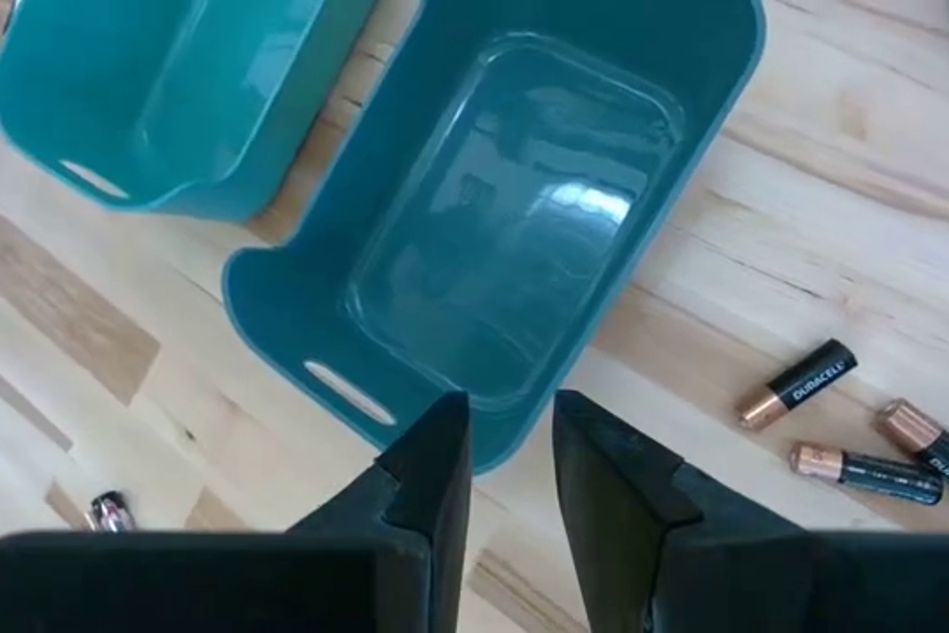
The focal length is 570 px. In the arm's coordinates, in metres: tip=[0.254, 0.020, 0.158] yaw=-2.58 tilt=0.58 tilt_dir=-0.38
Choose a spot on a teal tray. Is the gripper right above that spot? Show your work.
Teal tray: pixel (159, 94)
Spot straight below the gripper: (602, 395)
Gap right in the image ~ -0.265 m
Gap up in the image ~ 0.183 m
Image right, in the arm's axes = (cos(yaw), sin(yaw)) = (cos(-2.58), sin(-2.58)) = (-0.846, -0.533)
Image up, in the arm's axes = (-sin(yaw), cos(yaw)) = (0.533, -0.846)
Move = gap right * image right + gap up * image up = -0.265 * (-0.846, -0.533) + 0.183 * (0.533, -0.846) = (0.322, -0.014) m
New position = tip + move = (0.254, 0.020) + (0.322, -0.014) = (0.576, 0.006) m
Distance to move = sqrt(0.322**2 + (-0.014)**2) = 0.322 m
Lined up (within 0.02 m)? 0.322 >= 0.02, so no
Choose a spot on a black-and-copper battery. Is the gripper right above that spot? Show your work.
Black-and-copper battery: pixel (890, 477)
Spot straight below the gripper: (602, 395)
Gap right in the image ~ 0.107 m
Gap up in the image ~ -0.029 m
Image right, in the arm's axes = (cos(yaw), sin(yaw)) = (cos(-2.58), sin(-2.58)) = (-0.846, -0.533)
Image up, in the arm's axes = (-sin(yaw), cos(yaw)) = (0.533, -0.846)
Move = gap right * image right + gap up * image up = 0.107 * (-0.846, -0.533) + (-0.029) * (0.533, -0.846) = (-0.106, -0.032) m
New position = tip + move = (0.254, 0.020) + (-0.106, -0.032) = (0.148, -0.012) m
Distance to move = sqrt((-0.106)**2 + (-0.032)**2) = 0.111 m
Lined up (within 0.02 m)? 0.111 >= 0.02, so no
